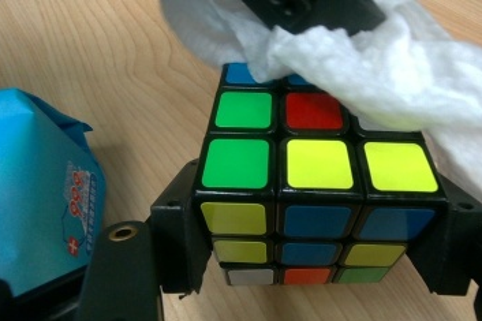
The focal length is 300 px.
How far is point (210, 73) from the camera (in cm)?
21.7
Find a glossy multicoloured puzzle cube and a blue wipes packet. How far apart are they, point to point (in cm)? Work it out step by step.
Glossy multicoloured puzzle cube: at (320, 194), depth ≈ 5.8 cm
Blue wipes packet: at (44, 174), depth ≈ 10.3 cm
Difference in the image plane ≈ 8.9 cm
Depth difference = 10.3 - 5.8 = 4.5 cm
Distance = √(difference in the image plane² + depth difference²) = √(8.9² + 4.5²) = 10.0 cm
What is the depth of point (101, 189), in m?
0.148
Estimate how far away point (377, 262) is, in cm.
8.1
